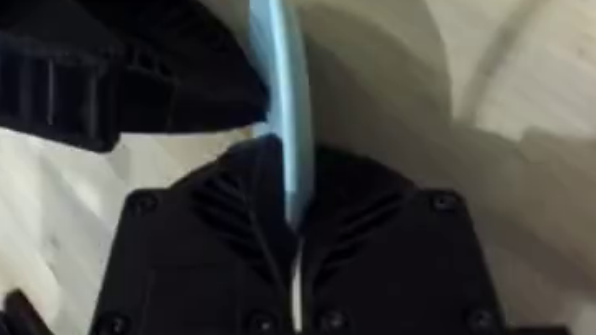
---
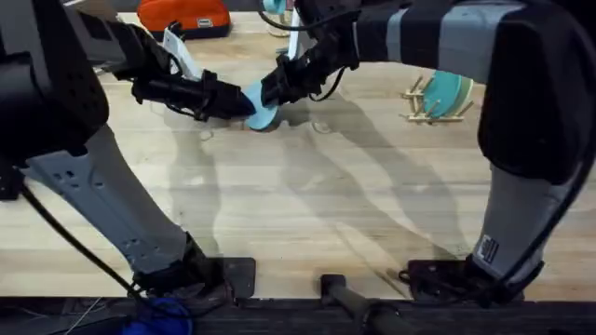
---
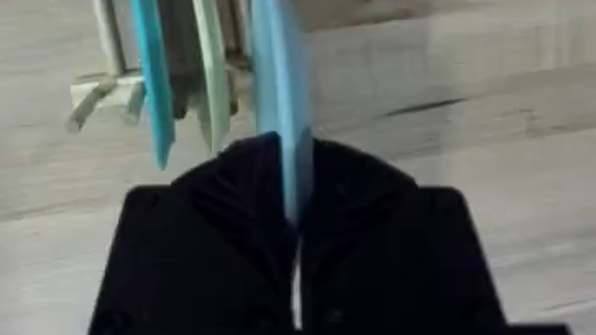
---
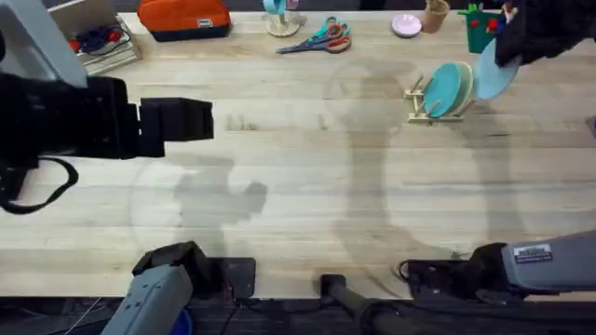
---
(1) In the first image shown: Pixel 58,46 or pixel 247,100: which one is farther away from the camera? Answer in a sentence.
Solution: The farther one is pixel 247,100.
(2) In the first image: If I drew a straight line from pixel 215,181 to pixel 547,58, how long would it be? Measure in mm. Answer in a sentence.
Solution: They're about 107 millimetres apart.
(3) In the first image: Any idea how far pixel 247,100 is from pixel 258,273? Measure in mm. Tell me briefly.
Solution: About 94 millimetres apart.
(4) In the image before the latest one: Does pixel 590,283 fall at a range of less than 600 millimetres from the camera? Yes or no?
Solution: yes
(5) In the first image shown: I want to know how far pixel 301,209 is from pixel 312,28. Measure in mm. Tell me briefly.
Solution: Roughly 99 millimetres in a straight line.
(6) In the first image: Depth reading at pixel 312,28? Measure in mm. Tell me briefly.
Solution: 236 millimetres or so.
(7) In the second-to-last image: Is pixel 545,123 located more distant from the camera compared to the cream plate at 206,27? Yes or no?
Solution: yes
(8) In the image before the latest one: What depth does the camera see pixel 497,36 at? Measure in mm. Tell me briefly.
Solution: About 367 millimetres from the camera.
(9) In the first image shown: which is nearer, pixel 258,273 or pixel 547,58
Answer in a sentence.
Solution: That would be pixel 258,273.
